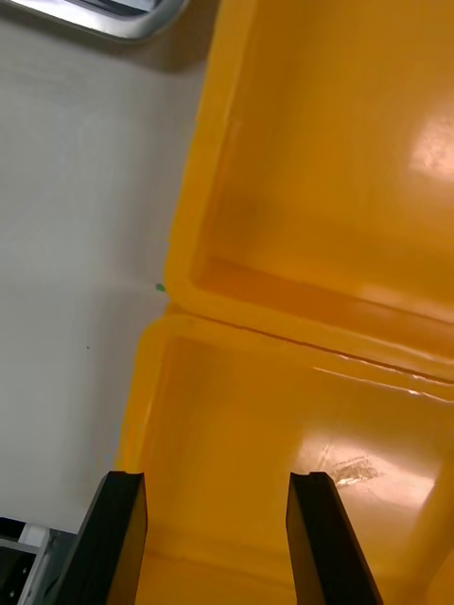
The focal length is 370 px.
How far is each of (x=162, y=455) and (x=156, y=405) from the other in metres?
0.110

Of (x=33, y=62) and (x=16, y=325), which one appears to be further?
(x=16, y=325)

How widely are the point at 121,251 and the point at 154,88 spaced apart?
11.3cm

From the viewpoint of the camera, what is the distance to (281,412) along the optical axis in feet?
1.034

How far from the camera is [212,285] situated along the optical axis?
0.229m

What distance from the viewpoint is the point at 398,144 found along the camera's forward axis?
24.3cm

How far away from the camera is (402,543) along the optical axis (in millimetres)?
357

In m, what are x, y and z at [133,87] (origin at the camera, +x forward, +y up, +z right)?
(0.243, 0.141, -0.056)

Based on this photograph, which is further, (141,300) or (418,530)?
(418,530)

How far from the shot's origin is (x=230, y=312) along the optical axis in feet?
0.718

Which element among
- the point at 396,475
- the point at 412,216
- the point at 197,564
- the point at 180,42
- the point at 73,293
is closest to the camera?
the point at 180,42

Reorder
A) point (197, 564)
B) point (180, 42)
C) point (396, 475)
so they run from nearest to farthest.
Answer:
point (180, 42) < point (396, 475) < point (197, 564)

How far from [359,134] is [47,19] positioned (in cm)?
21.1

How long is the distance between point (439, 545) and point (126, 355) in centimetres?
35.0

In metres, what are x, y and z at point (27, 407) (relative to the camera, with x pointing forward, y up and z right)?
(0.325, -0.093, -0.167)

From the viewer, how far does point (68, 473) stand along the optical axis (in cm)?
35.4

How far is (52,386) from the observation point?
316mm

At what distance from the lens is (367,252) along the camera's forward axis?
267mm

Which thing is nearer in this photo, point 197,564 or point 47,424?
point 47,424

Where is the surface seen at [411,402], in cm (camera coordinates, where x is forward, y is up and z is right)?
(30.6, -8.3, 15.9)

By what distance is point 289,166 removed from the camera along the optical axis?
0.251 meters

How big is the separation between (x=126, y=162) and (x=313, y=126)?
128mm

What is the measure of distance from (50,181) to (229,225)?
0.129 metres
